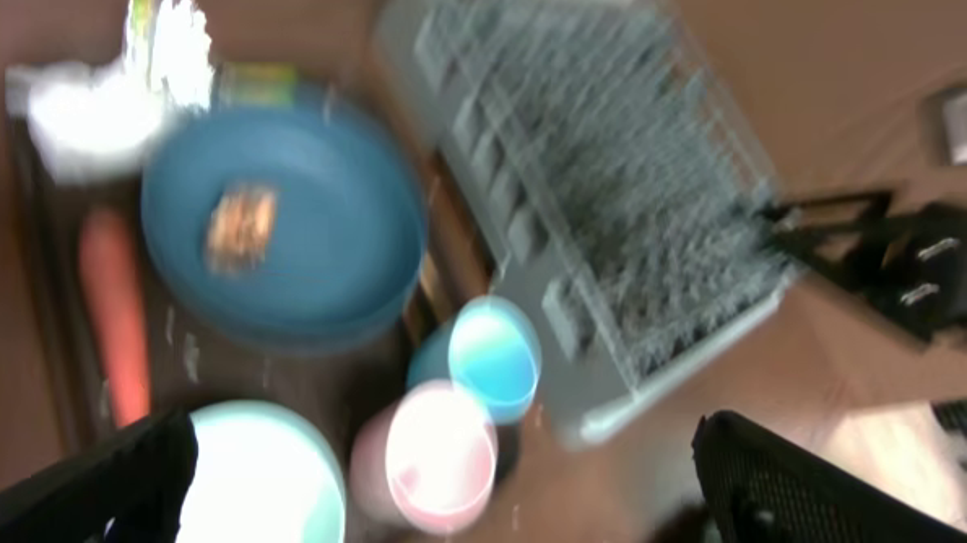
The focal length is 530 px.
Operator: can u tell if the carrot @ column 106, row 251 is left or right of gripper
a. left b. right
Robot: a
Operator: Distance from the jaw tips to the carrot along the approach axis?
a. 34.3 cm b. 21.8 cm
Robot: b
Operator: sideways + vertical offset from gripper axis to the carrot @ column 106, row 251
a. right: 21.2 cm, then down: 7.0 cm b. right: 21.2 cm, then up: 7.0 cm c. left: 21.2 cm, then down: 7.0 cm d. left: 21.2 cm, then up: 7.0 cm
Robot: c
